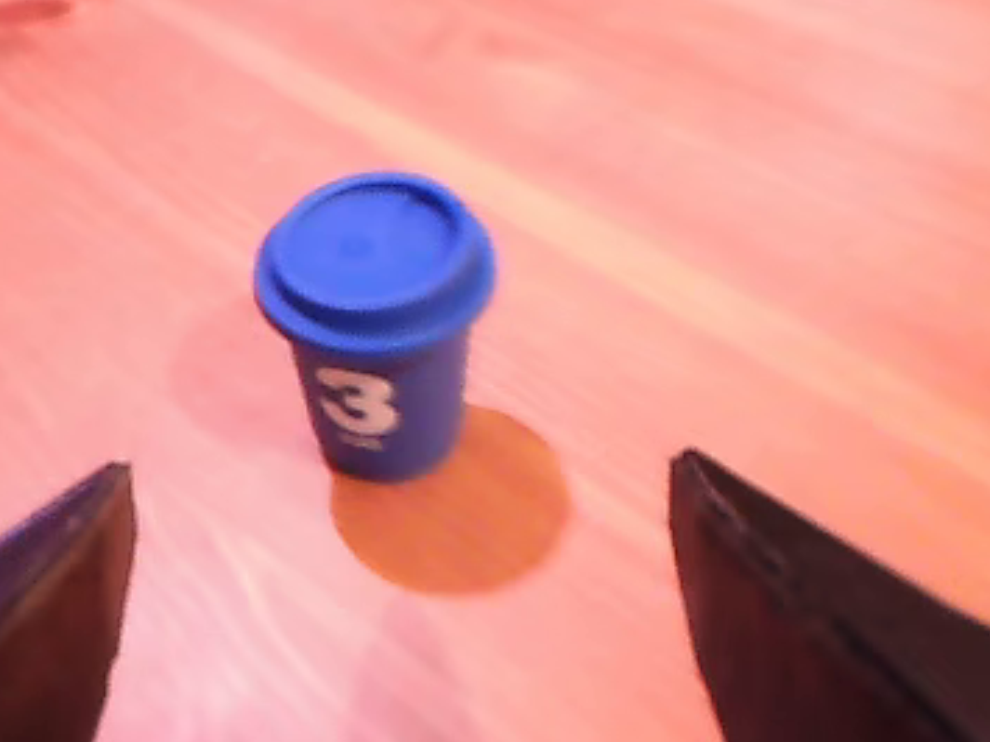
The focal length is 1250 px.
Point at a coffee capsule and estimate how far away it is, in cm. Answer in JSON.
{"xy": [372, 333], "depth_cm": 17.7}
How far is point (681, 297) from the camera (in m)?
0.23
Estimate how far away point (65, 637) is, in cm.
10.6
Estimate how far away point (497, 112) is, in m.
0.28
